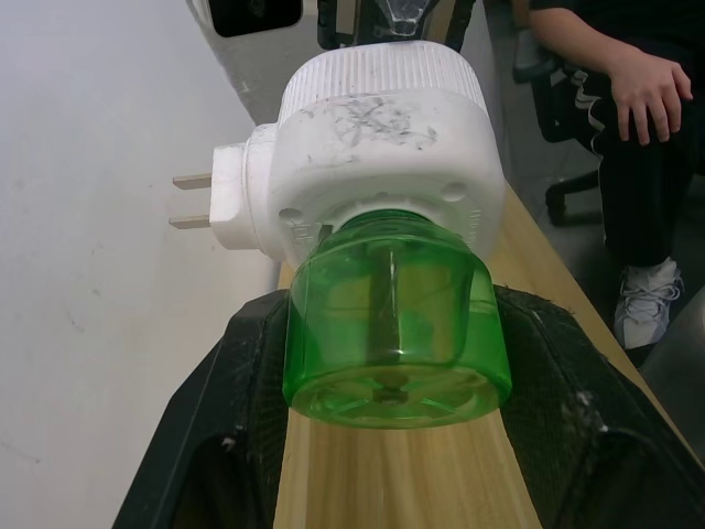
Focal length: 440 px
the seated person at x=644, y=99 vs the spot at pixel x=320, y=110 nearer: The spot at pixel x=320, y=110.
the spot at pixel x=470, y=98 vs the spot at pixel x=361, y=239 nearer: The spot at pixel x=361, y=239.
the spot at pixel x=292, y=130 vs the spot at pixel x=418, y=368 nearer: The spot at pixel x=418, y=368.
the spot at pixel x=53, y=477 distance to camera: 0.212 metres.
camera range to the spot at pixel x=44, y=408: 0.221 metres.
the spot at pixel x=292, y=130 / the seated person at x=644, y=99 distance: 0.859 metres.
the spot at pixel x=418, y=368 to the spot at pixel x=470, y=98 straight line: 0.068 metres.
